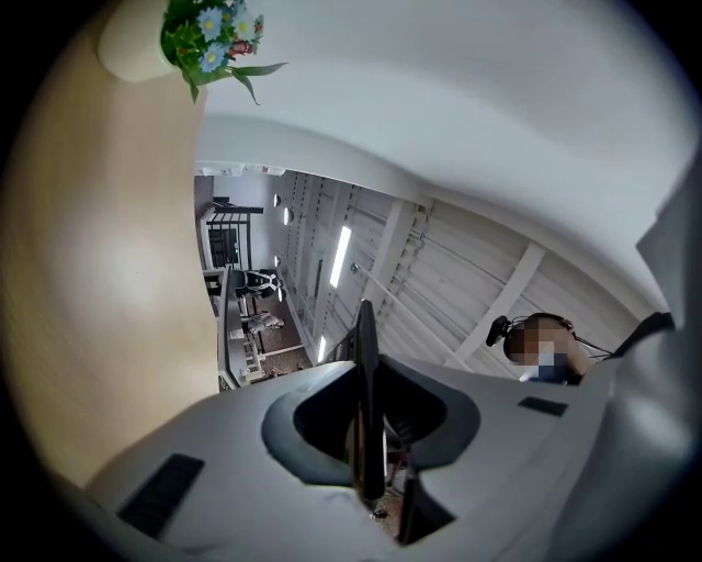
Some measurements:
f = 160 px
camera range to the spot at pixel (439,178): 4 feet
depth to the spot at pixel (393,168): 4 feet
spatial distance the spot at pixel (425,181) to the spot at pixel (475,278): 4 feet
